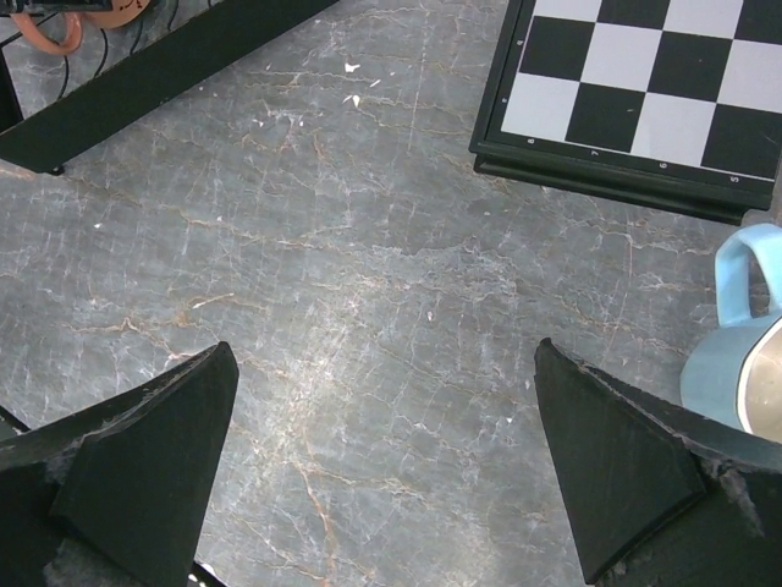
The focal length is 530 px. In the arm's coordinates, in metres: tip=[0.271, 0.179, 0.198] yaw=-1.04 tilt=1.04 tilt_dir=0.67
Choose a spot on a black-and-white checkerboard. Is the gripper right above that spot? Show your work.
Black-and-white checkerboard: pixel (656, 80)
Where the gripper would land: (456, 362)
Gap right in the picture ≈ 0.116 m
Gap up in the picture ≈ 0.151 m
Picture right, in the arm's axes = (cos(yaw), sin(yaw)) = (cos(-1.04), sin(-1.04)) = (0.506, -0.862)
Picture up, in the arm's axes = (-sin(yaw), cos(yaw)) = (0.862, 0.506)
Move = gap right × picture right + gap up × picture up = 0.116 × (0.506, -0.862) + 0.151 × (0.862, 0.506) = (0.189, -0.024) m
Target = tip + move = (0.271, 0.179) + (0.189, -0.024) = (0.460, 0.155) m
Distance to move = √(0.189² + (-0.024)²) = 0.191 m
Lined up (within 0.02 m)? 0.191 ≥ 0.02, so no
